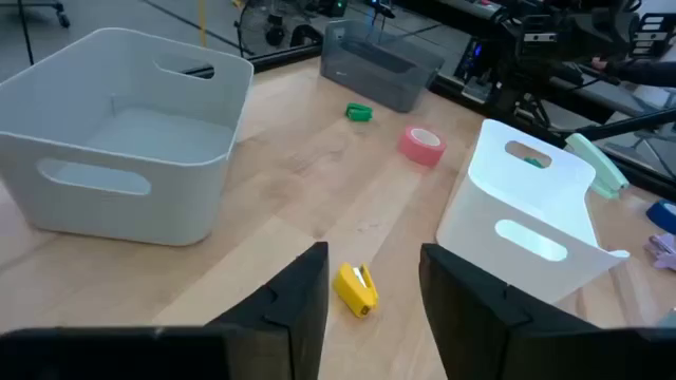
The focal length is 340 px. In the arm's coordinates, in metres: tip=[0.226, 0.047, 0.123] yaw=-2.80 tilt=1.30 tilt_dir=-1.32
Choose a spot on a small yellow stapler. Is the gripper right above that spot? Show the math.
Small yellow stapler: pixel (353, 283)
Going straight down, the gripper lands: below the image
Gap right in the image ≈ 0.035 m
Gap up in the image ≈ 0.085 m
Image right, in the arm's axes = (cos(yaw), sin(yaw)) = (cos(-2.80), sin(-2.80)) = (-0.942, -0.335)
Image up, in the arm's axes = (-sin(yaw), cos(yaw)) = (0.335, -0.942)
Move = gap right * image right + gap up * image up = 0.035 * (-0.942, -0.335) + 0.085 * (0.335, -0.942) = (-0.004, -0.092) m
Goal = tip + move = (0.226, 0.047) + (-0.004, -0.092) = (0.222, -0.045) m
Distance to move = sqrt((-0.004)^2 + (-0.092)^2) = 0.092 m
Lined up (within 0.02 m)? 0.092 >= 0.02, so no
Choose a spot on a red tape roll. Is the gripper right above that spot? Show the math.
Red tape roll: pixel (420, 144)
Going straight down, the gripper lands: below the image
Gap right in the image ≈ 0.130 m
Gap up in the image ≈ 0.322 m
Image right, in the arm's axes = (cos(yaw), sin(yaw)) = (cos(-2.80), sin(-2.80)) = (-0.942, -0.335)
Image up, in the arm's axes = (-sin(yaw), cos(yaw)) = (0.335, -0.942)
Move = gap right * image right + gap up * image up = 0.130 * (-0.942, -0.335) + 0.322 * (0.335, -0.942) = (-0.015, -0.347) m
Goal = tip + move = (0.226, 0.047) + (-0.015, -0.347) = (0.211, -0.300) m
Distance to move = sqrt((-0.015)^2 + (-0.347)^2) = 0.347 m
Lined up (within 0.02 m)? 0.347 >= 0.02, so no
